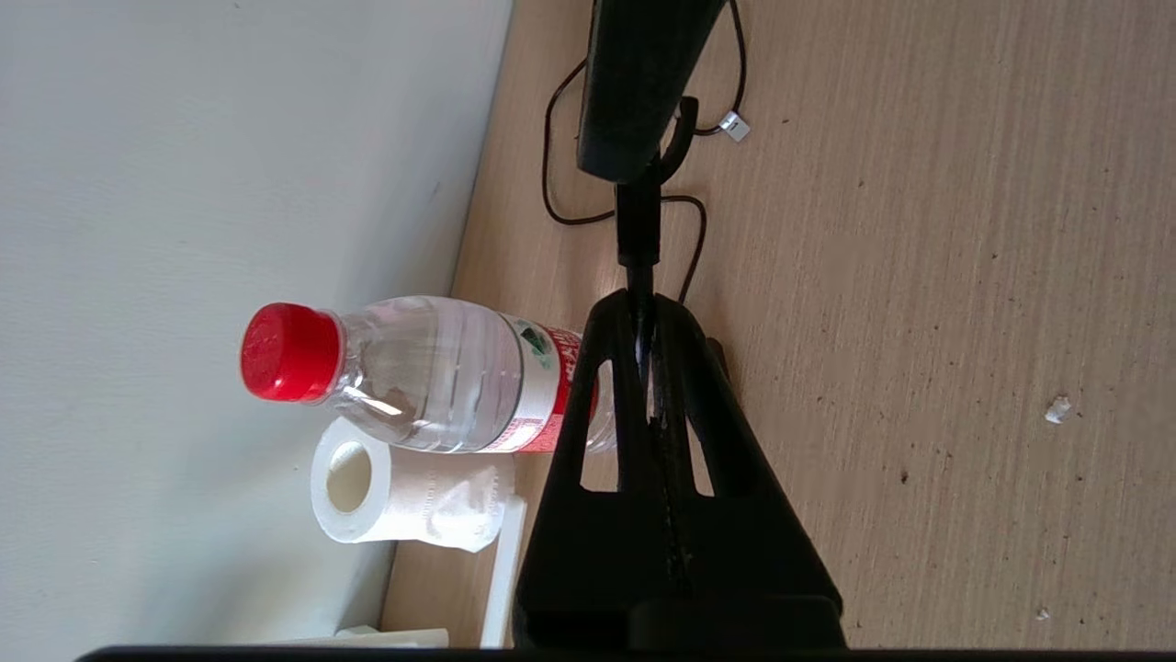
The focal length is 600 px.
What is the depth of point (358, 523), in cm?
33.7
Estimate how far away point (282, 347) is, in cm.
19.1
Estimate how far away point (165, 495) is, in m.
0.34
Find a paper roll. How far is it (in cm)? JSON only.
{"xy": [390, 493], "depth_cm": 33.2}
